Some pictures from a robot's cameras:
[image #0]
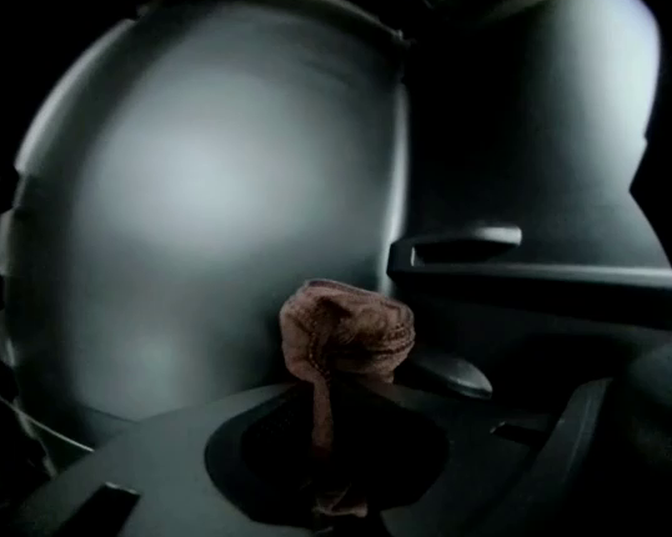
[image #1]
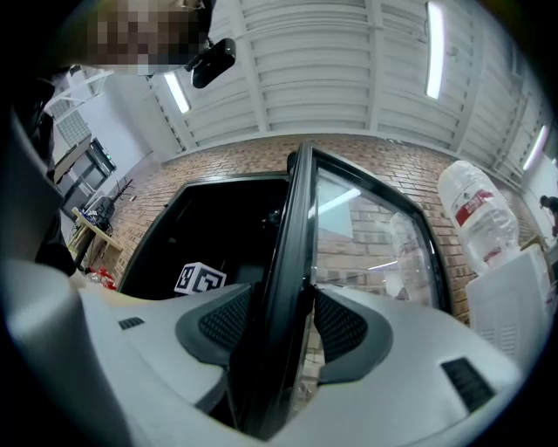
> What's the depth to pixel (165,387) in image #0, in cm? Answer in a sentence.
Pixel (165,387) in image #0 appears at a camera distance of 9.2 cm.
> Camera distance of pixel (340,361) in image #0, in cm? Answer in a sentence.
Looking through the camera, pixel (340,361) in image #0 is about 10.0 cm away.
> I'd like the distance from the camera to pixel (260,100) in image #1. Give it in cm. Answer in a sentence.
Seen from the camera, pixel (260,100) in image #1 lies at a depth of 135.0 cm.
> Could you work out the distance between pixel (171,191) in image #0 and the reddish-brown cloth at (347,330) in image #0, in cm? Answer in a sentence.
The distance from pixel (171,191) in image #0 to the reddish-brown cloth at (347,330) in image #0 is 12.8 cm.
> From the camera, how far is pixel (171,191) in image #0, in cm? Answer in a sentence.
From the look of it, pixel (171,191) in image #0 is 8.2 cm from the camera.
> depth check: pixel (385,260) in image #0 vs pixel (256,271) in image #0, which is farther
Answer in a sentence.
In terms of distance to the camera, between pixel (385,260) in image #0 and pixel (256,271) in image #0 the larger belongs to pixel (385,260) in image #0.
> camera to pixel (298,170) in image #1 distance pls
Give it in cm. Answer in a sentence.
The estimated depth of pixel (298,170) in image #1 from the camera is 15.5 cm.
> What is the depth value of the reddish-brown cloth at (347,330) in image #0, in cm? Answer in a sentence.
The range from the camera to the reddish-brown cloth at (347,330) in image #0 is 9.9 cm.
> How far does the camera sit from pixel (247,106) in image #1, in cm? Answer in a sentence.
In camera coordinates, pixel (247,106) in image #1 has a depth of 147.7 cm.
